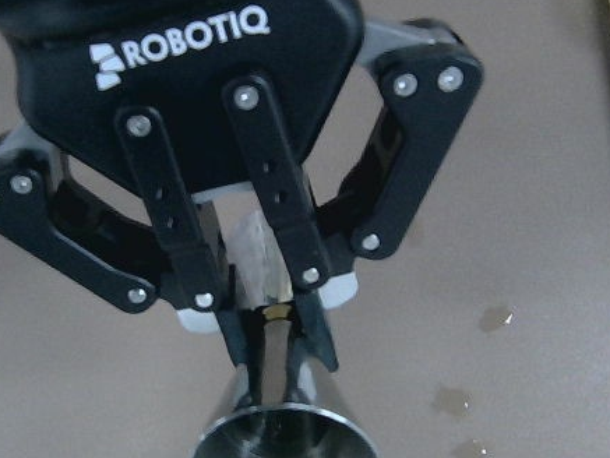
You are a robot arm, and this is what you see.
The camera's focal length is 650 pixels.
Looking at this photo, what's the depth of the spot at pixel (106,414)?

In this image, the depth of the spot at pixel (106,414) is roughly 37.1 centimeters.

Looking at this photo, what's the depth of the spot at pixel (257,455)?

In this image, the depth of the spot at pixel (257,455) is roughly 18.0 centimeters.

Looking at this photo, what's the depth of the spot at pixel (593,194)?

In this image, the depth of the spot at pixel (593,194) is roughly 37.0 centimeters.

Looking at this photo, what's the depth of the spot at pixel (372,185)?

In this image, the depth of the spot at pixel (372,185) is roughly 17.6 centimeters.

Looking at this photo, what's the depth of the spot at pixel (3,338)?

In this image, the depth of the spot at pixel (3,338) is roughly 37.3 centimeters.

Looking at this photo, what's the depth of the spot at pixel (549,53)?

In this image, the depth of the spot at pixel (549,53) is roughly 37.4 centimeters.

